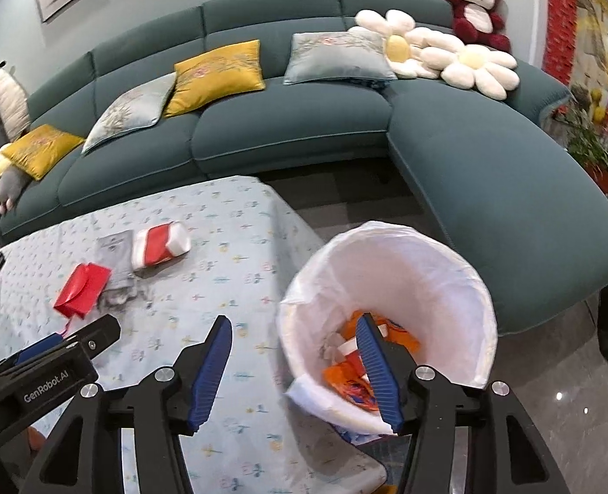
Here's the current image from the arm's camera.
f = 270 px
[request] What distance separates the spot at pixel 121,81 from the camera?
1. 24 inches 2. 40 inches
[reply] 2.
[request] Which one's further back, the spot at pixel 201,51 or the spot at pixel 469,257?
1. the spot at pixel 201,51 2. the spot at pixel 469,257
[reply] 1.
[request] Compared with the spot at pixel 248,108, is the spot at pixel 366,413 closer to the camera?
1. Yes 2. No
[reply] 1.
[request] Guess how far the spot at pixel 511,140 is from the lens.
1. 52 inches 2. 24 inches 3. 11 inches 4. 5 inches
[reply] 2.
[request] Now find how far the spot at pixel 403,427 is from the spot at pixel 121,81.
1. 31 inches 2. 144 inches 3. 67 inches
[reply] 3.
[request] How far would I have to move to get from the spot at pixel 511,140 to the spot at pixel 366,413 in a straight line?
1. 23 inches 2. 51 inches 3. 34 inches
[reply] 3.
[request] Measure the straight-line distance from the spot at pixel 469,257 to the spot at pixel 248,108.
1. 32 inches 2. 56 inches 3. 18 inches
[reply] 1.
